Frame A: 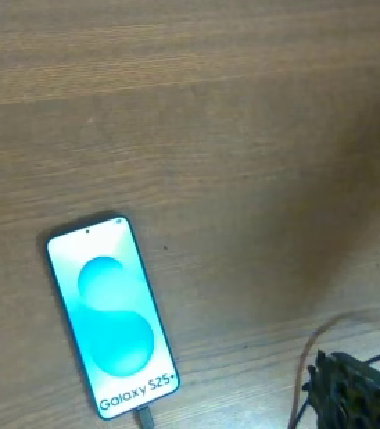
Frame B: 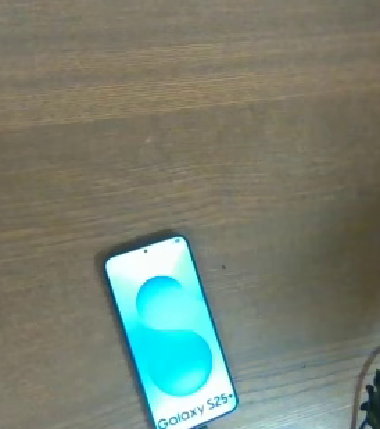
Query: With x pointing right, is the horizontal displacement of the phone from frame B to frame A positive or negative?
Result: negative
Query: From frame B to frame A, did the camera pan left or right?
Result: right
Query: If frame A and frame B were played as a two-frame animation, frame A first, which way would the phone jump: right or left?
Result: right
